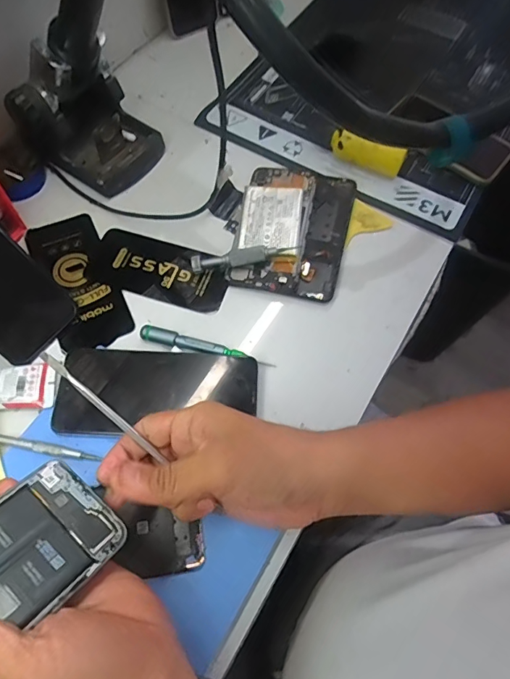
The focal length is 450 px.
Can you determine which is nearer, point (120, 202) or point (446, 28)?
point (120, 202)

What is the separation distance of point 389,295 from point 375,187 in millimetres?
140

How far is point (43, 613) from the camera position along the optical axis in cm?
23.8

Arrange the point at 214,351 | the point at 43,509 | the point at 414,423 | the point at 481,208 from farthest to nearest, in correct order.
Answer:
the point at 481,208, the point at 214,351, the point at 414,423, the point at 43,509

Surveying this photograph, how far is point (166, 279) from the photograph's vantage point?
45.6cm

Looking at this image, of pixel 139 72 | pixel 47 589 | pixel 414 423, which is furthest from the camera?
pixel 139 72

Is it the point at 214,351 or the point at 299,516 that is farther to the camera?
the point at 214,351

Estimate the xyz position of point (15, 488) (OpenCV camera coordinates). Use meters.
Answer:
(-0.145, 0.090, 0.274)

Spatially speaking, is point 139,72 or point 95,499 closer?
point 95,499

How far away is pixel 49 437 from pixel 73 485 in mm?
105

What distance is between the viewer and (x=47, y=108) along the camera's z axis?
446 mm

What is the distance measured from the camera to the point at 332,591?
1.372 ft

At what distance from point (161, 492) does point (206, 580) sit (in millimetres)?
117

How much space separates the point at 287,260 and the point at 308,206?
0.244 feet

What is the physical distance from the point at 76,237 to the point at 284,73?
307 mm

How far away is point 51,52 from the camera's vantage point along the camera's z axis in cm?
40.3

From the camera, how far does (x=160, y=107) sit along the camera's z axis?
569 millimetres

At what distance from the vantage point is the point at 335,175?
0.524 metres

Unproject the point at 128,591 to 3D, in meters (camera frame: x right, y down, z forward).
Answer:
(-0.074, 0.147, 0.266)

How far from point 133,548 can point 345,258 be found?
1.073ft

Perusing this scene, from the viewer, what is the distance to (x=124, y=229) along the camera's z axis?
48.3 cm

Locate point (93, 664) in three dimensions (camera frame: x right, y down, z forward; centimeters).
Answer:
(-7.7, 15.5, 21.7)

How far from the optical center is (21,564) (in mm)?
249
